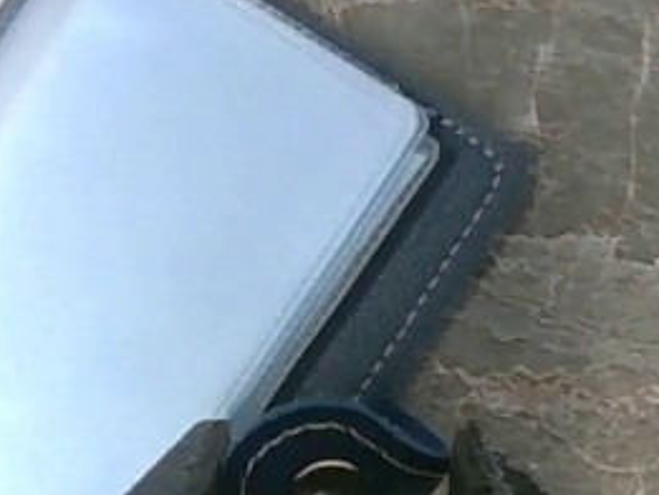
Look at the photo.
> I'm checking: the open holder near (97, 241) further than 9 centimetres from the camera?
yes
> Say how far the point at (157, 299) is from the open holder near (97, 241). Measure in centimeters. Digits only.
1.2
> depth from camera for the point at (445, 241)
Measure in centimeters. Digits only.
16.2
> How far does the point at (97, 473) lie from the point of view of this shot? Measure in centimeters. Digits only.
16.1
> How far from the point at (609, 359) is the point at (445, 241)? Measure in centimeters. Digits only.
3.1
